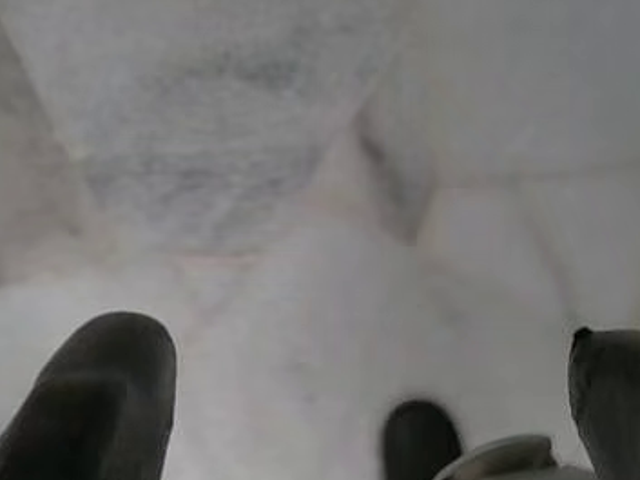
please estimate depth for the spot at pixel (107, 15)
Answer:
Roughly 649 mm.
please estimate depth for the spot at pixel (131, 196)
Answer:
Roughly 637 mm.
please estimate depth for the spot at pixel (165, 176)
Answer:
Roughly 638 mm.
